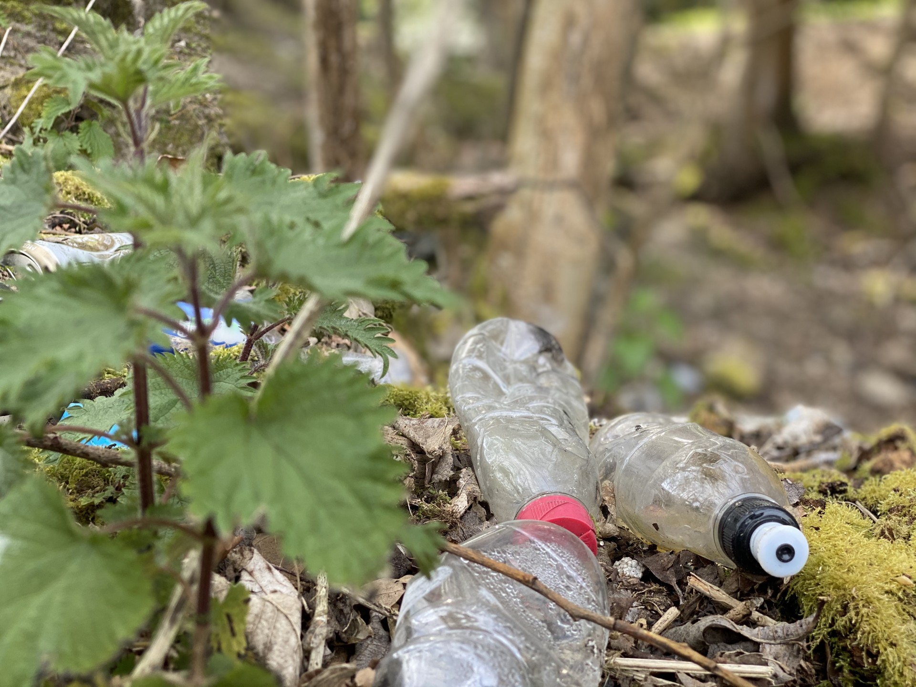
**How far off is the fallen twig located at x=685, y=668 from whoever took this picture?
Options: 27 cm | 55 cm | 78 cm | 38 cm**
38 cm

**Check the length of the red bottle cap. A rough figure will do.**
3 cm

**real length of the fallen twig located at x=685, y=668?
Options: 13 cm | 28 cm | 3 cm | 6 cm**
6 cm

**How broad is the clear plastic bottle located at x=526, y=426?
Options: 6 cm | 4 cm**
6 cm

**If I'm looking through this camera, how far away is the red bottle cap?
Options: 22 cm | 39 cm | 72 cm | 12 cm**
39 cm

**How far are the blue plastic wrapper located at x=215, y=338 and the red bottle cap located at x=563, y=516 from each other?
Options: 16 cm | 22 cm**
22 cm

